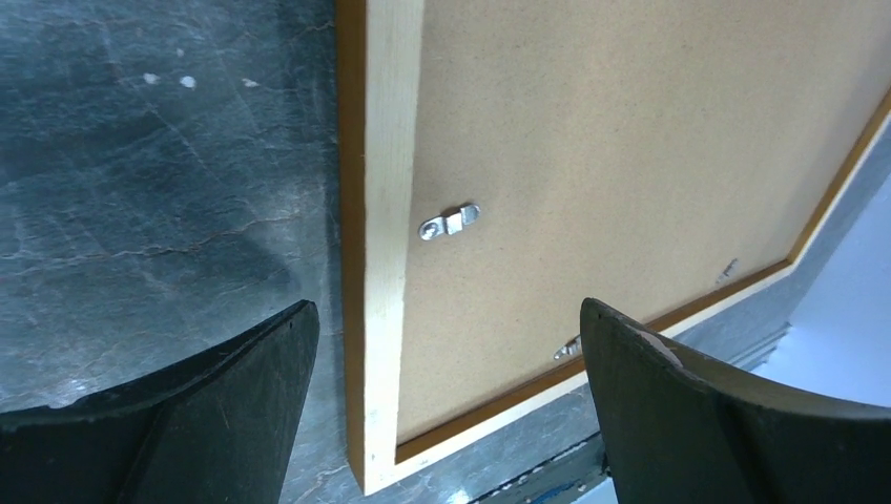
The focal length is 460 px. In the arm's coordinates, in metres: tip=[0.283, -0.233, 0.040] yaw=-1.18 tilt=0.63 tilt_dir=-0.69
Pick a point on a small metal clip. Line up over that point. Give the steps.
Small metal clip: at (447, 225)
Going straight down, the gripper lands at: (412, 275)
Gap right in the picture ≈ 0.014 m
Gap up in the picture ≈ 0.017 m
Picture right, in the arm's axes = (cos(yaw), sin(yaw)) = (cos(-1.18), sin(-1.18)) = (0.381, -0.925)
Picture up, in the arm's axes = (-sin(yaw), cos(yaw)) = (0.925, 0.381)
Move = gap right × picture right + gap up × picture up = 0.014 × (0.381, -0.925) + 0.017 × (0.925, 0.381) = (0.021, -0.006) m
Target = tip + move = (0.283, -0.233) + (0.021, -0.006) = (0.304, -0.239) m
Distance to move = √(0.021² + (-0.006)²) = 0.022 m
Already lined up (within 0.02 m)? 0.022 ≥ 0.02, so no
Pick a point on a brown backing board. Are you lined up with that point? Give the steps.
Brown backing board: at (629, 123)
Going straight down, the gripper lands at: (412, 275)
Gap right in the picture ≈ 0.107 m
Gap up in the picture ≈ 0.036 m
Picture right, in the arm's axes = (cos(yaw), sin(yaw)) = (cos(-1.18), sin(-1.18)) = (0.381, -0.925)
Picture up, in the arm's axes = (-sin(yaw), cos(yaw)) = (0.925, 0.381)
Move = gap right × picture right + gap up × picture up = 0.107 × (0.381, -0.925) + 0.036 × (0.925, 0.381) = (0.074, -0.085) m
Target = tip + move = (0.283, -0.233) + (0.074, -0.085) = (0.357, -0.318) m
Distance to move = √(0.074² + (-0.085)²) = 0.113 m
Lined up (within 0.02 m)? 0.113 ≥ 0.02, so no
